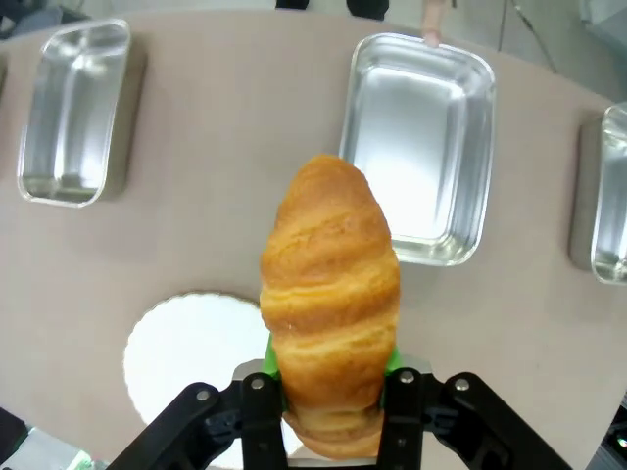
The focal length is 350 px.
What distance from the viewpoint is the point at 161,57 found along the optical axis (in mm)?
316

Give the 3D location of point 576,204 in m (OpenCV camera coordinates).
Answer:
(0.289, -0.042, 0.313)

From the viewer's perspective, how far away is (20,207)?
1.123 feet

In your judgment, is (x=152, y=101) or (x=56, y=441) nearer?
(x=152, y=101)

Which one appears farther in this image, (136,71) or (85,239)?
(85,239)

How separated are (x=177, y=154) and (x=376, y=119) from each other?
7.78 inches

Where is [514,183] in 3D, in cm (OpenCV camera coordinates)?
(20.6, -6.1, 32.1)

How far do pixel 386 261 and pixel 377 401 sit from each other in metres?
0.049

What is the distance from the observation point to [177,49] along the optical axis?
1.034ft

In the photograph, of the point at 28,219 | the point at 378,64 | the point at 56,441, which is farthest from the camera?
the point at 56,441

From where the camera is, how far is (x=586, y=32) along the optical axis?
1.066m

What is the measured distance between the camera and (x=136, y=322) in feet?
1.161

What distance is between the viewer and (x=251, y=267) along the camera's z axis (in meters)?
0.342

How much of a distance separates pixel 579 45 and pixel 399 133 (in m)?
1.560

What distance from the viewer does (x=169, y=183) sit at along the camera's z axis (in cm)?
33.4

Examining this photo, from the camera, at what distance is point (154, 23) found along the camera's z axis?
31.1cm

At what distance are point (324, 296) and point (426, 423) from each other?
52 millimetres

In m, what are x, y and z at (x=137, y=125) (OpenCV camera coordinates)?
(-0.186, -0.123, 0.327)

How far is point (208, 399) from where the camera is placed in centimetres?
9.7

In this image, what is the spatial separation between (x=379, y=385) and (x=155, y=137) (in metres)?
0.326

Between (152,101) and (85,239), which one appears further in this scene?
(85,239)

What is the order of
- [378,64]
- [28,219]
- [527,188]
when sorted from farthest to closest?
1. [28,219]
2. [527,188]
3. [378,64]

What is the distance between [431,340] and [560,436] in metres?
0.287
